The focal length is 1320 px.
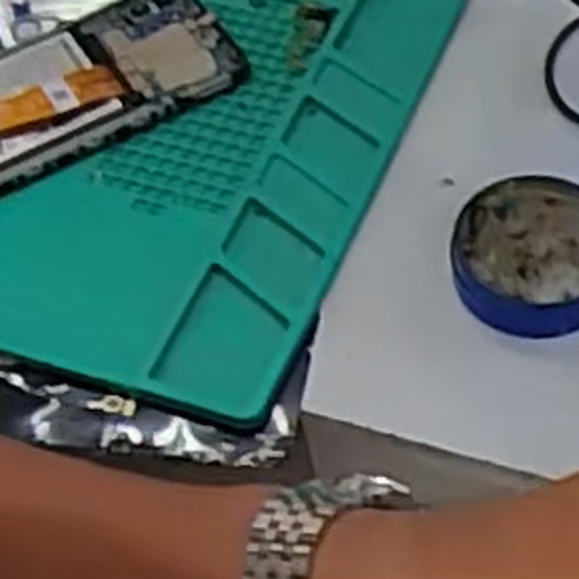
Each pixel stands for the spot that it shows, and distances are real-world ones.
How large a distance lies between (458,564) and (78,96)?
1.081 ft

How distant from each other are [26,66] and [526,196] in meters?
0.229

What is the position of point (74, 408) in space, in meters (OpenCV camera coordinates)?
(-0.079, 0.044, 0.490)

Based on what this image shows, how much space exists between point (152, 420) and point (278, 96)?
16.2 centimetres

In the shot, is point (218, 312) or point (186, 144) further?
point (186, 144)

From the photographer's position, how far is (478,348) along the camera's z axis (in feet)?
1.581

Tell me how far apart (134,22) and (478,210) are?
19.6 centimetres

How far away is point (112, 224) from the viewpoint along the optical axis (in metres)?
0.532

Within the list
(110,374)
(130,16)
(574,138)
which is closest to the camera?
(110,374)

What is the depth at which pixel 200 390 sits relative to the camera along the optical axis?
0.473 metres

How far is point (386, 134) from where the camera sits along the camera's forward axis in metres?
0.540

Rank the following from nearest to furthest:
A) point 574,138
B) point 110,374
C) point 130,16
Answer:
1. point 110,374
2. point 574,138
3. point 130,16

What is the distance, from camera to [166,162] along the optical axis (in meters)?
0.552

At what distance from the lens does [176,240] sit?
52.1 centimetres

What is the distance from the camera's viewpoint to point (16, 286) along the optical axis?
0.514 meters

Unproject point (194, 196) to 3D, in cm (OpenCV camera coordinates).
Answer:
(-3.9, -3.8, 53.8)

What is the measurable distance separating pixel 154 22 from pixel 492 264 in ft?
0.679

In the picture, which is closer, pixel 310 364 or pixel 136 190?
pixel 310 364

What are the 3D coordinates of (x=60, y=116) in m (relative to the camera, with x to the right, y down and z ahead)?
(-0.096, -0.072, 0.554)

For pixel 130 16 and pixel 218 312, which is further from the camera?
pixel 130 16

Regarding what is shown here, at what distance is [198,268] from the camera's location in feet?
1.668

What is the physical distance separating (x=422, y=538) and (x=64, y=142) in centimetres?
29.9

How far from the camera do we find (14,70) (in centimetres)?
57.8
